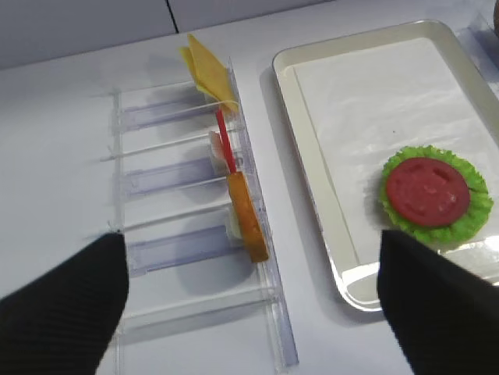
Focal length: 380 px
### I'm curious how wide the tomato slice is.
about 8.5 cm

### From the camera, how far is the tomato slice?
about 41.4 cm

